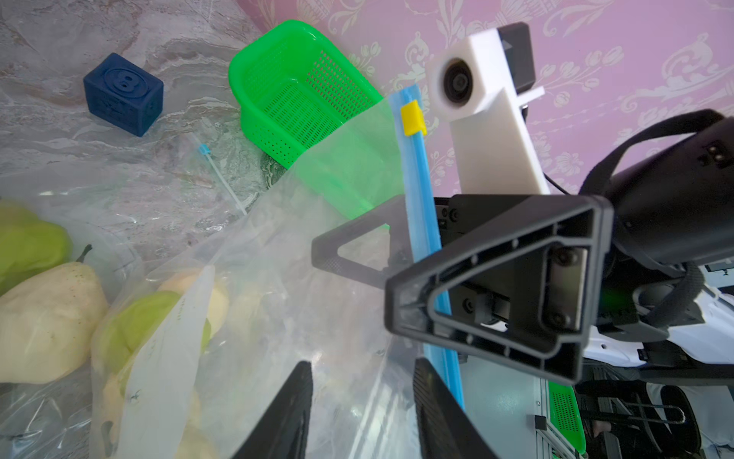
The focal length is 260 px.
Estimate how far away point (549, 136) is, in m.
0.492
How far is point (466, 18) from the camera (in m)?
0.440
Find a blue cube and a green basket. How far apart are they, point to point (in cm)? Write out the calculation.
Blue cube: at (123, 91), depth ≈ 29.8 cm
Green basket: at (299, 88), depth ≈ 54.1 cm
Offset in the image plane ≈ 18.9 cm
Depth offset = 54.1 − 29.8 = 24.3 cm
Distance = √(offset in the image plane² + depth offset²) = √(18.9² + 24.3²) = 30.8 cm
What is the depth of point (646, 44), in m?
0.374
